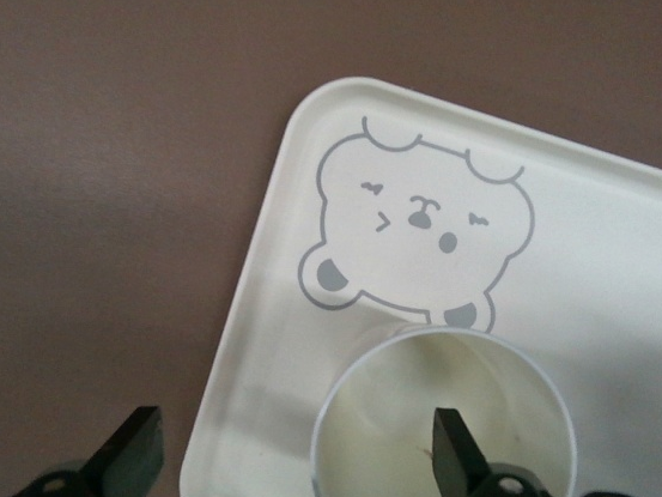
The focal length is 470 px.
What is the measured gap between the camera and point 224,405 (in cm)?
21.1

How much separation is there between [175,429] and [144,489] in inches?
3.32

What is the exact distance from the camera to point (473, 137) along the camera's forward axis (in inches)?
8.45

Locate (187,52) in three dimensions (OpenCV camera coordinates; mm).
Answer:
(-68, -93, 220)

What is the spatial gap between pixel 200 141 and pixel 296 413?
0.135m

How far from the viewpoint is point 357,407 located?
208 millimetres

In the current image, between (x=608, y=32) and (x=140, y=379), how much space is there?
10.84 inches

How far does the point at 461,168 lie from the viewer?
0.215m

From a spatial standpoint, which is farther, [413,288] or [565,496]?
[413,288]

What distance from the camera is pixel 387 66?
0.220 m

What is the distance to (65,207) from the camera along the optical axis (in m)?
0.218

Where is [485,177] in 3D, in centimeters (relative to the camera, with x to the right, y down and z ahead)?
(7.1, -3.3, 21.5)

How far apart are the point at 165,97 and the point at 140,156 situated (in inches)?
1.19

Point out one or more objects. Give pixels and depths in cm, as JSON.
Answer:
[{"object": "cup", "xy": [419, 410], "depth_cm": 21.1}]

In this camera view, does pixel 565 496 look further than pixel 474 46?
No

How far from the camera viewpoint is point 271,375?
0.699 feet

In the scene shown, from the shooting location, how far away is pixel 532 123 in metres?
0.220
